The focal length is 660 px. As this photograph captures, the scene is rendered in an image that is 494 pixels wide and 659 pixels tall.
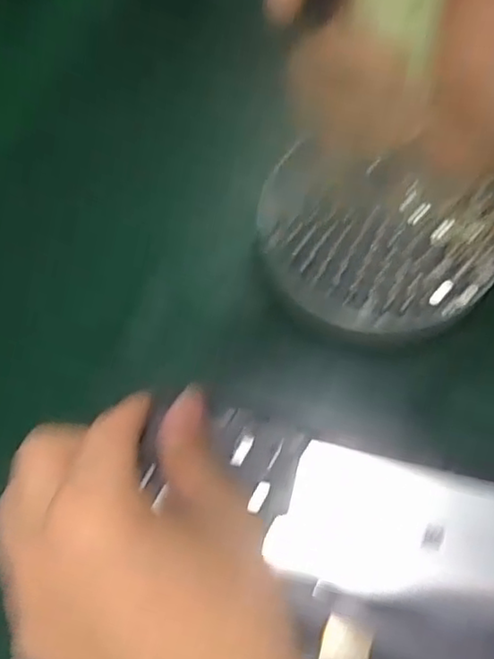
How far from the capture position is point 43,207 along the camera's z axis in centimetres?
48.7

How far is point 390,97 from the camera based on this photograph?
255 mm

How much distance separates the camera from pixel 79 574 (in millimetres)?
189

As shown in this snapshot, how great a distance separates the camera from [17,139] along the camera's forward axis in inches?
18.33

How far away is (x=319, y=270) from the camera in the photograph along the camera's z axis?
32.8 cm

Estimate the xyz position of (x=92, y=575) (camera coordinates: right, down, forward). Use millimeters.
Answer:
(-47, 76, 189)

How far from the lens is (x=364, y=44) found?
0.790 ft

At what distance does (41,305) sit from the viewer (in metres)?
0.514

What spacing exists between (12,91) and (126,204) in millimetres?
96

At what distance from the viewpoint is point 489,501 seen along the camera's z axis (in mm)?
260

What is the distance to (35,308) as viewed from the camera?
0.515m

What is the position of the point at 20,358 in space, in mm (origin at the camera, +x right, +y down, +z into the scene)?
(-181, 28, 521)

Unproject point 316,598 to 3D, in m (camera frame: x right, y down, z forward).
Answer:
(0.026, 0.103, 0.236)
